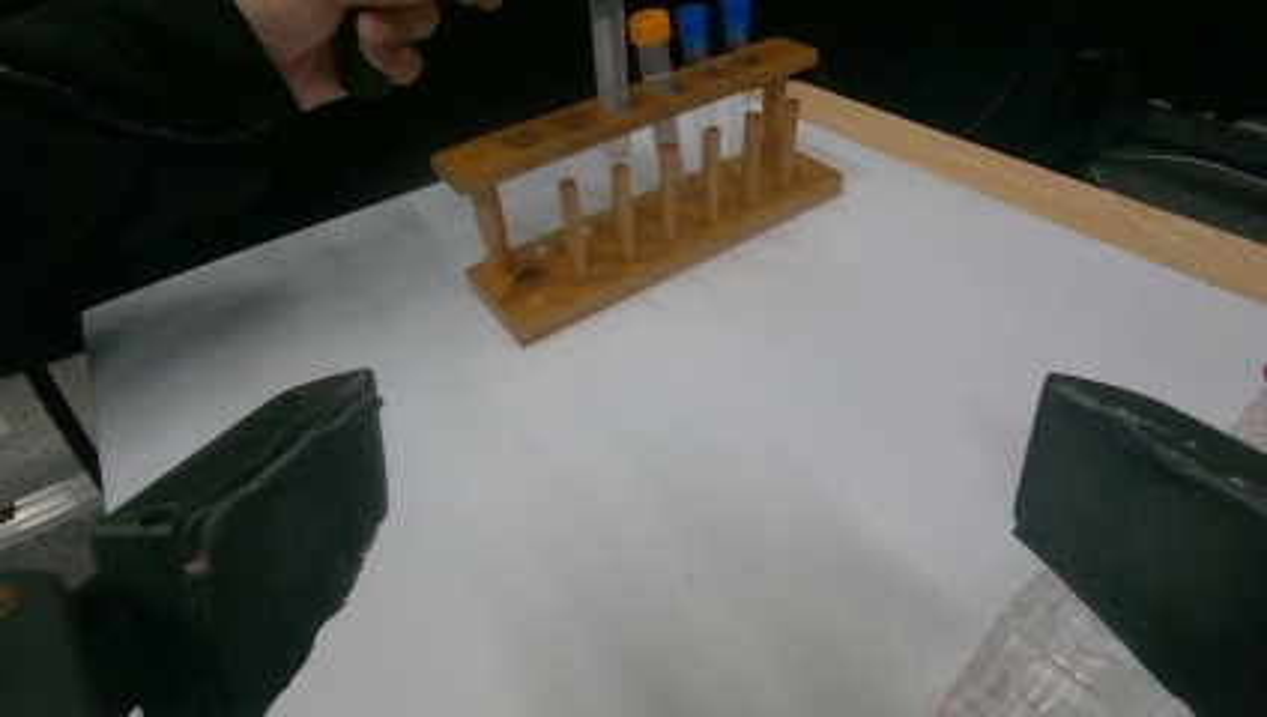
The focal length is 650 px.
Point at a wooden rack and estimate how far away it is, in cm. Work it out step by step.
Location: (551, 279)
Edges: (486, 246), (794, 140)
Size in the image = √((794 - 486)² + (246 - 140)²) = 326 px
Physical size ≈ 19.4 cm
Distance = focal length · physical size / size in the image = 650 · 19.4 / 326 = 38.7 cm
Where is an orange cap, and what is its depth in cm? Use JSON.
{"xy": [652, 31], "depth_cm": 33.1}
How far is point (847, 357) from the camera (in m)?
0.318
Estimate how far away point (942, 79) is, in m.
1.363
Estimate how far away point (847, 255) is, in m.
0.379
